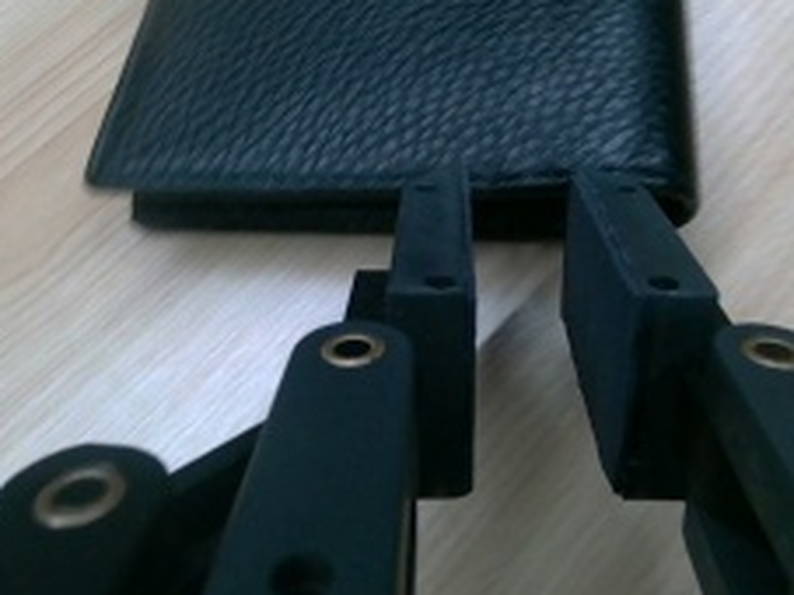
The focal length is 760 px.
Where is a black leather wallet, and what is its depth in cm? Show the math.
Position in the image: (414, 8)
Edges: (152, 3), (680, 3)
Size in the image = 680 − 152 = 528 px
Physical size ≈ 9.1 cm
Distance from the camera = focal length × physical size ÷ size in the image = 760 × 9.1 ÷ 528 = 13.1 cm
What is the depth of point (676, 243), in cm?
7.9
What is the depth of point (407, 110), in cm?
10.9
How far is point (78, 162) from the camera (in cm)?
14.5
